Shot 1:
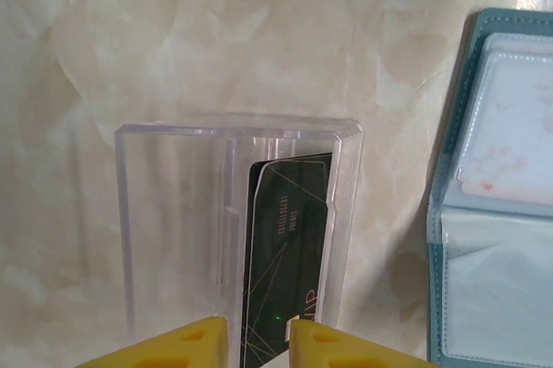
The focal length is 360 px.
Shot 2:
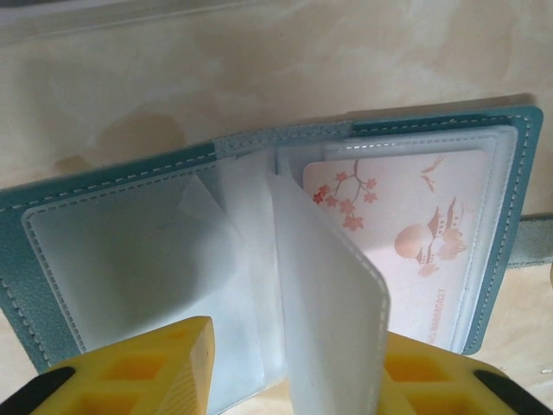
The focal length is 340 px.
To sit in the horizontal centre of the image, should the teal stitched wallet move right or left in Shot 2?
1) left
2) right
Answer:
2
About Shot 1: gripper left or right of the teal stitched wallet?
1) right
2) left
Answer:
2
